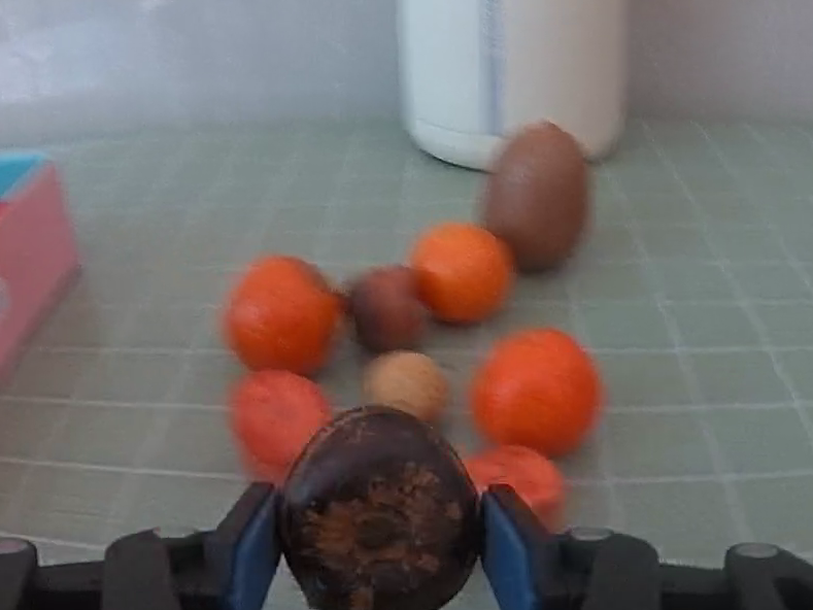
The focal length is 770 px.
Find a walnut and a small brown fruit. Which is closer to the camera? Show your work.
Walnut: at (406, 385), depth ~ 23.2 cm
Small brown fruit: at (386, 309), depth ~ 26.4 cm
Depths: 23.2 < 26.4
Answer: walnut
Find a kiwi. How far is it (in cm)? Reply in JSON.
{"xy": [537, 197], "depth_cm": 29.7}
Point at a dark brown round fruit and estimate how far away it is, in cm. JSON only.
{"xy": [378, 524], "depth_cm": 11.1}
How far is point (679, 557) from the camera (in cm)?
18.9
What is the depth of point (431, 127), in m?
0.424
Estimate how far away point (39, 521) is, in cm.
21.4
